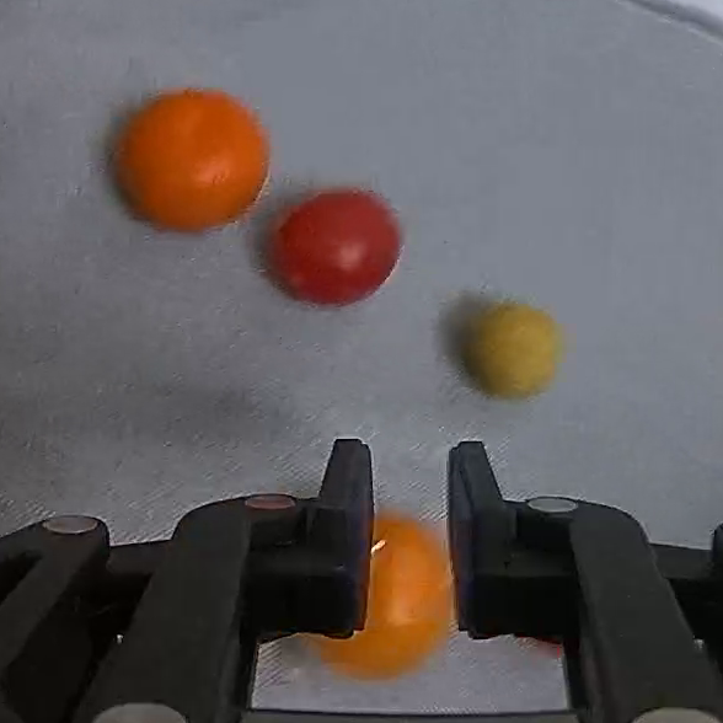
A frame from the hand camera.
[request] If the red fruit at (338, 246) were pushed sideways until it fit snugly against the larger orange fruit at (192, 159), which way would it travel in the photo, left or right?
(A) right
(B) left
[reply] B
[request] Hauling the red fruit at (338, 246) over to the larger orange fruit at (192, 159), which side of the red fruit at (338, 246) is the leading side, left or right?
(A) right
(B) left
[reply] B
